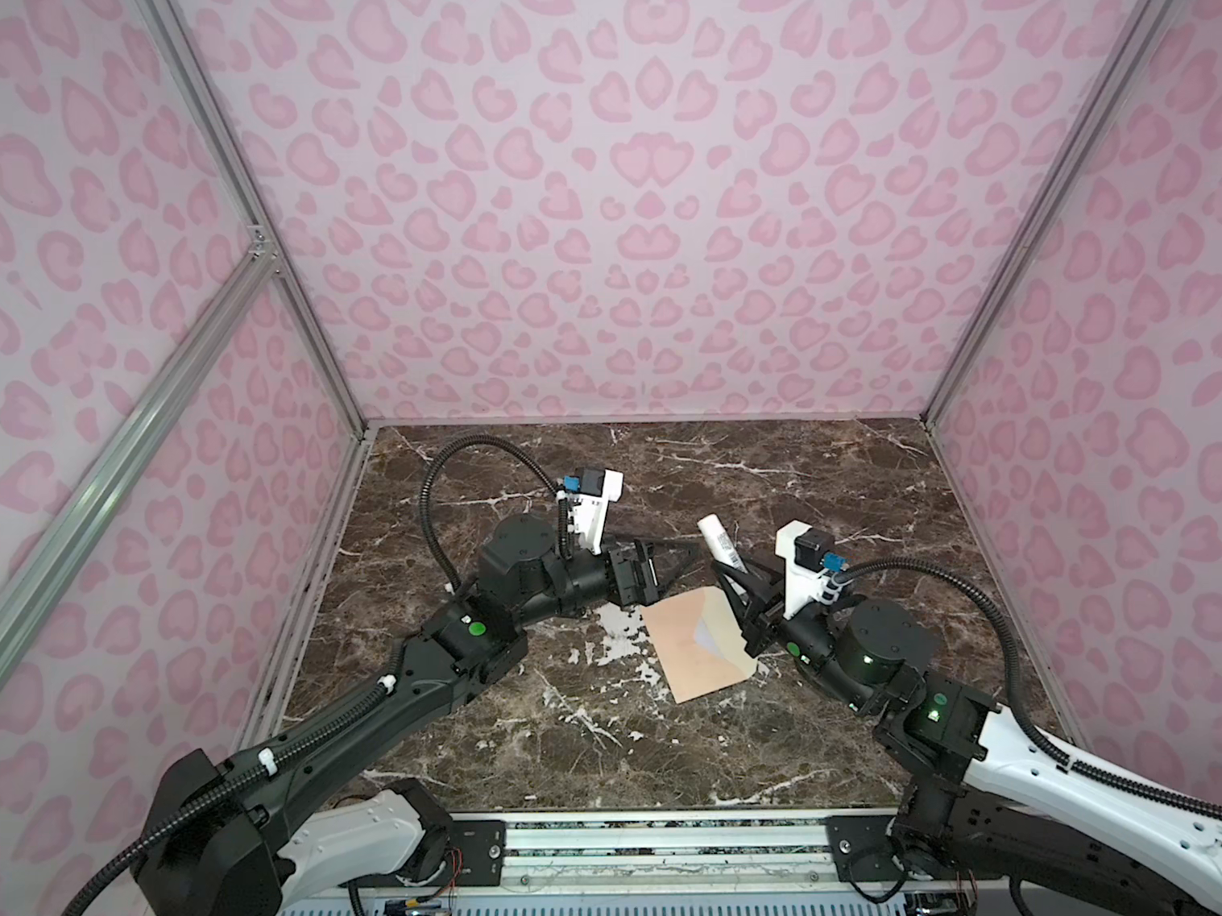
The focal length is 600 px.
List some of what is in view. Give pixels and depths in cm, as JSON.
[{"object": "aluminium frame diagonal bar", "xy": [237, 294], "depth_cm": 85.4}]
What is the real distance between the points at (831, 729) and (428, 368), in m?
0.928
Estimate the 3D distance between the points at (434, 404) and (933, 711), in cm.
102.7
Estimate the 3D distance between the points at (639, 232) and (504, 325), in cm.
29.6
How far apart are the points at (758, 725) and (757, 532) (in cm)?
33.0
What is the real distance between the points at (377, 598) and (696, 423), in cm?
67.9
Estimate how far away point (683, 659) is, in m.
0.912
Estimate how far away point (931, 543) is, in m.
1.041
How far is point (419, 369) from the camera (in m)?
1.172
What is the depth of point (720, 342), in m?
1.132
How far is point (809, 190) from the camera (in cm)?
92.6
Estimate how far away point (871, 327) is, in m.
1.111
